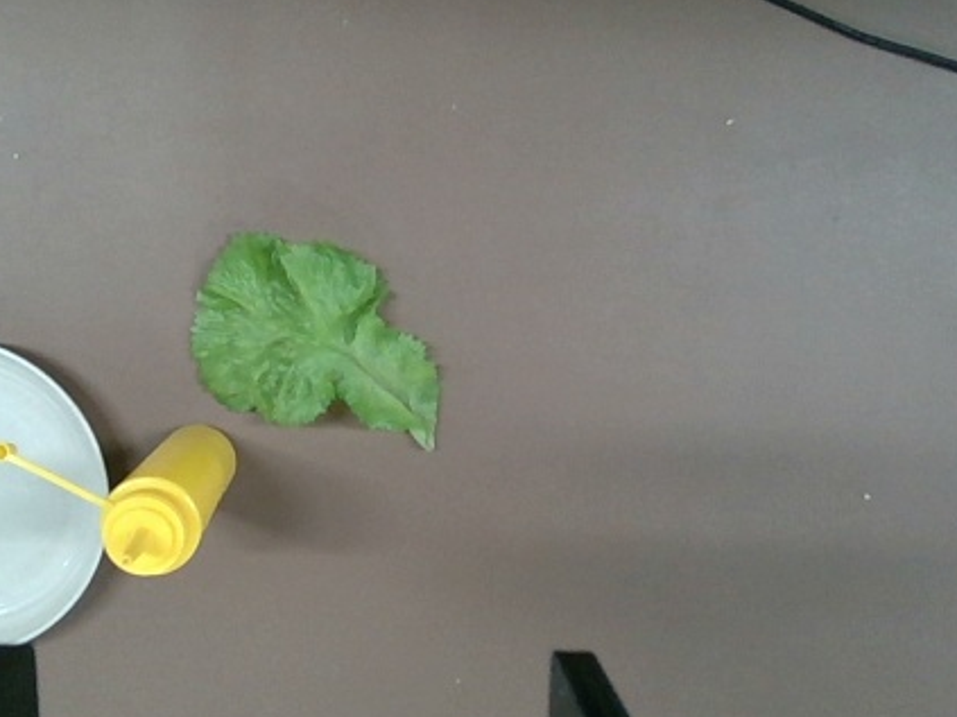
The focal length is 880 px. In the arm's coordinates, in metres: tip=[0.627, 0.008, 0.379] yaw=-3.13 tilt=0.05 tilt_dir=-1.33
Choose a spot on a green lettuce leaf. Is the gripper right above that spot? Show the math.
Green lettuce leaf: pixel (308, 335)
Where the gripper would land: (342, 408)
Offset right in the picture ≈ -0.020 m
Offset up in the picture ≈ 0.046 m
Picture right, in the arm's axes = (cos(yaw), sin(yaw)) = (cos(-3.13), sin(-3.13)) = (-1.000, -0.012)
Picture up, in the arm's axes = (-sin(yaw), cos(yaw)) = (0.012, -1.000)
Move = offset right × picture right + offset up × picture up = -0.020 × (-1.000, -0.012) + 0.046 × (0.012, -1.000) = (0.021, -0.046) m
New position = tip + move = (0.627, 0.008) + (0.021, -0.046) = (0.648, -0.038) m
Length of the move = √(0.021² + (-0.046)²) = 0.051 m
Lined up (within 0.02 m)? 0.051 ≥ 0.02, so no
